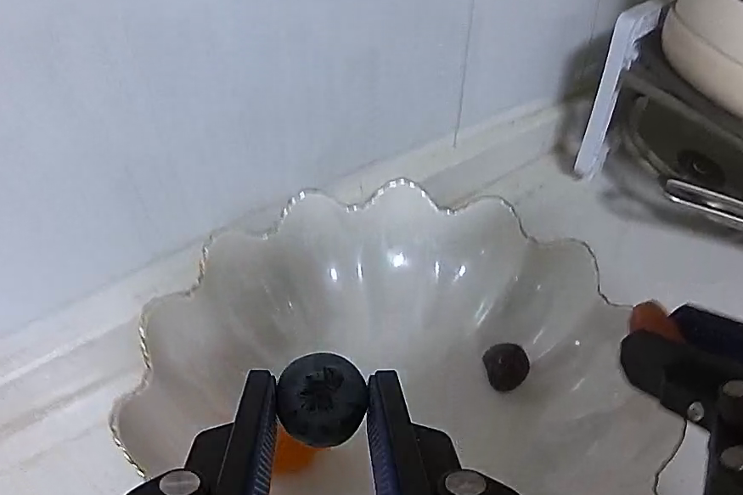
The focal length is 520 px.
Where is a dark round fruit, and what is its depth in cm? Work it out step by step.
Pixel: (319, 390)
Endpoints: (321, 352), (321, 447)
Apparent size = 447 - 352 = 95 px
Physical size ~ 2.2 cm
Depth = focal length * physical size / apparent size = 520 * 2.2 / 95 = 12.0 cm
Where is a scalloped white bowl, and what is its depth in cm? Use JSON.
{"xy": [400, 284], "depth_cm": 33.9}
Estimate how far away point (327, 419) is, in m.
0.11
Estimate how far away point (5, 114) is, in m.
0.20
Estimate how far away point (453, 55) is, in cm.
34.4
